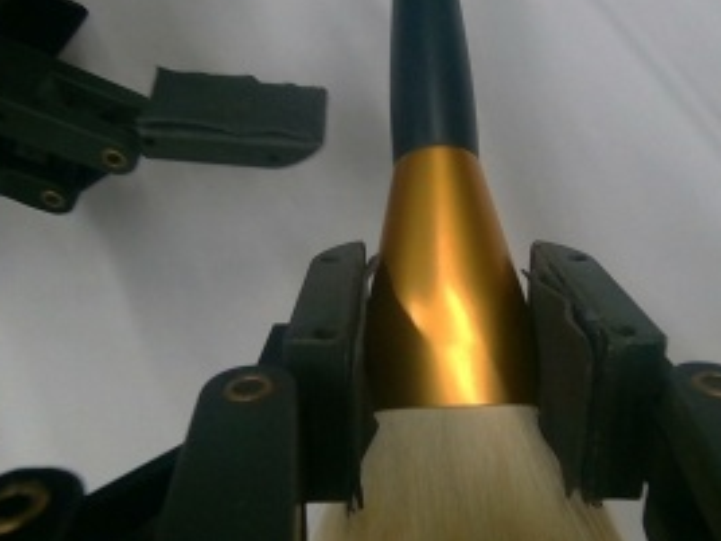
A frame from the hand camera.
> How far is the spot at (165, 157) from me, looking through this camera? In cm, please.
That's 13.5 cm.
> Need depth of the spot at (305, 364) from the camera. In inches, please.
It's roughly 2.9 in from the lens.
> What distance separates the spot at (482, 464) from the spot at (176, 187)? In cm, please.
Somewhere around 14.2 cm.
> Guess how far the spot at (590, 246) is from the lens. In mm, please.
It's 159 mm away.
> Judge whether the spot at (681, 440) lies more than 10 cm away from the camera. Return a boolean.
False
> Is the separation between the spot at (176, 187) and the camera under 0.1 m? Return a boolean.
False
